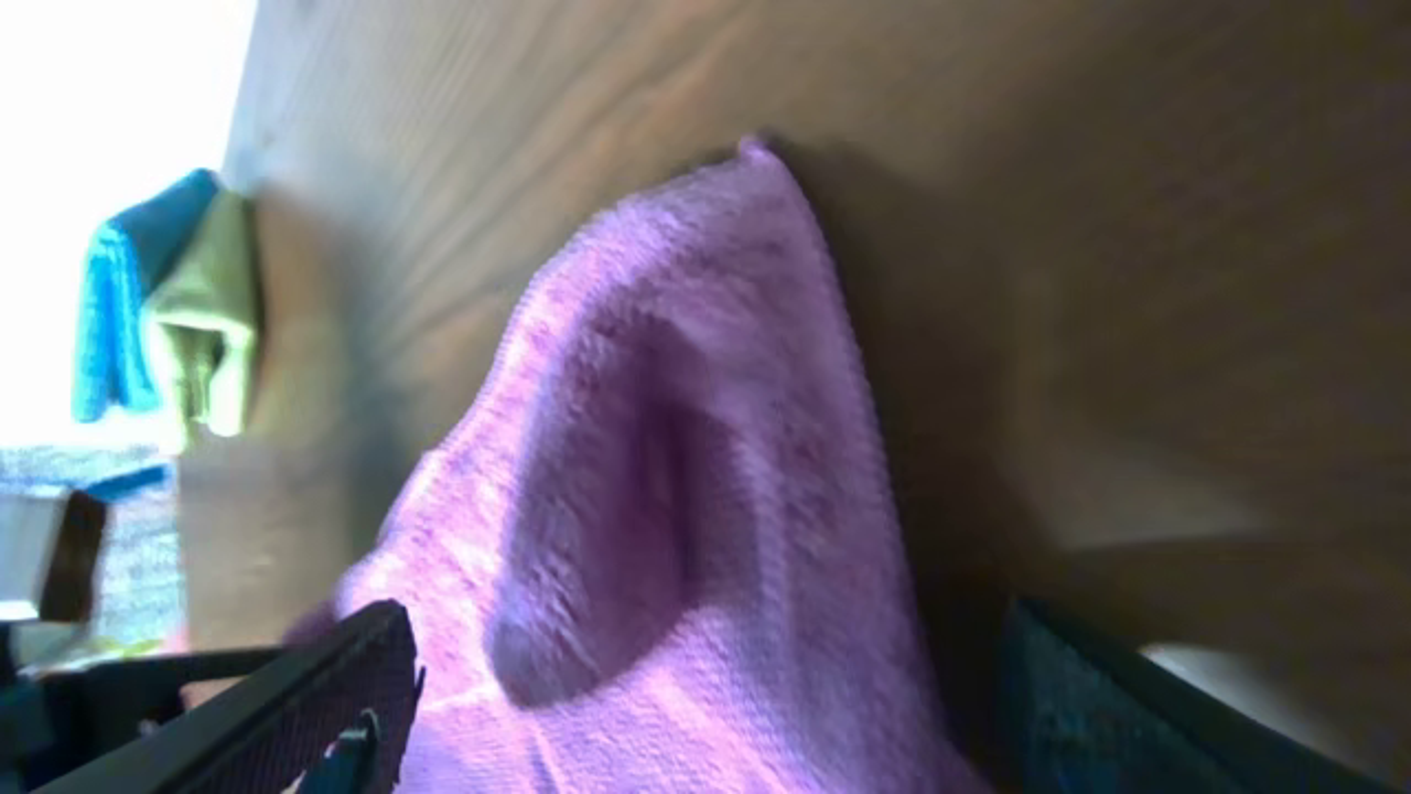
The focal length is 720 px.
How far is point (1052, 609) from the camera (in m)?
0.087
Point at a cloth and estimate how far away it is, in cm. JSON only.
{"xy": [139, 241], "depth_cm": 41.1}
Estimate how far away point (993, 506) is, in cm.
9.5
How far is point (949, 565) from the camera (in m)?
0.101
